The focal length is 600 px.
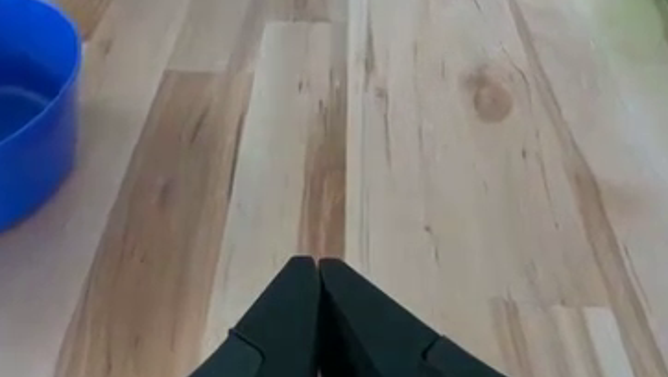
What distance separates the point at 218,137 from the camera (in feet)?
0.804

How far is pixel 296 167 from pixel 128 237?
70 millimetres

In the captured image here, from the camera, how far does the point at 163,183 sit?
224mm

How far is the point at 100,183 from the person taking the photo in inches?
8.73

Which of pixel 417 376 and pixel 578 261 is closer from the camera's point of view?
pixel 417 376

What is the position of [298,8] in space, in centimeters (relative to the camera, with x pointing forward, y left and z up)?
(31.9, 2.0, 9.6)

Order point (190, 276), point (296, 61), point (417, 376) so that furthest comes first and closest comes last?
1. point (296, 61)
2. point (190, 276)
3. point (417, 376)

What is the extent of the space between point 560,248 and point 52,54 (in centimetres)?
20.7

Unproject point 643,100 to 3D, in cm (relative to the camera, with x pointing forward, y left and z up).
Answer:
(28.1, -13.6, 3.9)

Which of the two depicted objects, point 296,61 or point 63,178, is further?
point 296,61

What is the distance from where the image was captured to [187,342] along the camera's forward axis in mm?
180

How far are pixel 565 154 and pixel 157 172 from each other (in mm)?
164

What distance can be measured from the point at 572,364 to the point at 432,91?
134mm

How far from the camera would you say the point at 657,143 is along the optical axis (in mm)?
262

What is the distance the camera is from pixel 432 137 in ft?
0.835

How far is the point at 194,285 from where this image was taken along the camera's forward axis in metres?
0.194

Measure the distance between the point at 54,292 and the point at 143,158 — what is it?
0.067 m

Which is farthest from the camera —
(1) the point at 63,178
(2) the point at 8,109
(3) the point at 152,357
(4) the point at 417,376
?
(2) the point at 8,109

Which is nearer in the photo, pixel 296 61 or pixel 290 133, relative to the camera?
pixel 290 133

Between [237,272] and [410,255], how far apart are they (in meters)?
0.060

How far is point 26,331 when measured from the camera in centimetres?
17.6

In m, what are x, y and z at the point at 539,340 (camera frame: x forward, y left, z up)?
(0.192, -0.063, -0.047)

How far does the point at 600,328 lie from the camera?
19.7 centimetres
